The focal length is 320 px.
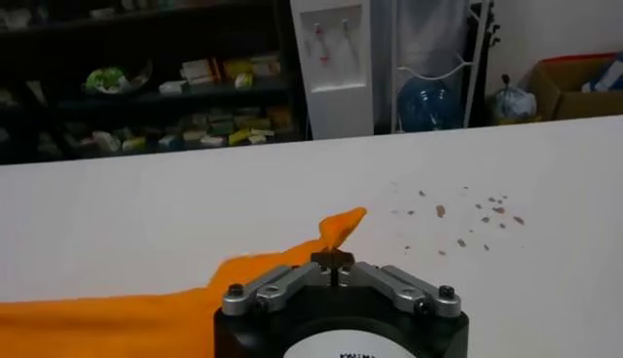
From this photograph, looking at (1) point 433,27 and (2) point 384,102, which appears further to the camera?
(2) point 384,102

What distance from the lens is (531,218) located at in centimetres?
30.4

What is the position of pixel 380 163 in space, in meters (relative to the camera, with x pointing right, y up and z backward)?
(0.081, 0.023, -0.400)

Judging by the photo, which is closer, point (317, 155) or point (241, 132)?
point (317, 155)

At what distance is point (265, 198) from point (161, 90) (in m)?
1.519

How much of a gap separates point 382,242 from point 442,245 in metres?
0.054

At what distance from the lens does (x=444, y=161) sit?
387 mm

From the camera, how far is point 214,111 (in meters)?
1.827

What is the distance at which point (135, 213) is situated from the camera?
396 millimetres

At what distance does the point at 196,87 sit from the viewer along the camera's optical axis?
163.0 centimetres

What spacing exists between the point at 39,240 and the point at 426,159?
479 millimetres

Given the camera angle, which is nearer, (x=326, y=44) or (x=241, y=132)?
(x=326, y=44)

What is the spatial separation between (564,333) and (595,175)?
19.6 cm

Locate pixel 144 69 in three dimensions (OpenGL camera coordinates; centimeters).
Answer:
(-91.8, 60.8, -172.3)

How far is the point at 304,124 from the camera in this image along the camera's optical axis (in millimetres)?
1681

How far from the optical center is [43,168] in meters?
0.522

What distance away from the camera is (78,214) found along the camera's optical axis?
0.412 m
